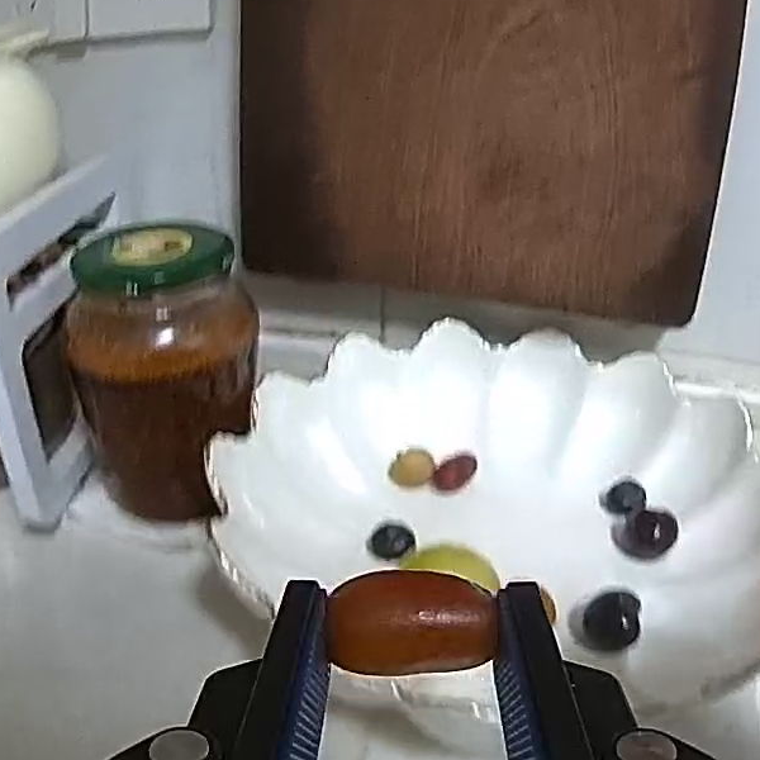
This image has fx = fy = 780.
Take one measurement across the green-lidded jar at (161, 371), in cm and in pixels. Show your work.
Physical size ≈ 9.2 cm
Opposite edges: (72, 371), (255, 371)
Apparent size = 255 - 72 = 183 px
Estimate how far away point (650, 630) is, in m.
0.345
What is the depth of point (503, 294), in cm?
44.1
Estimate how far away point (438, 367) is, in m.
0.463
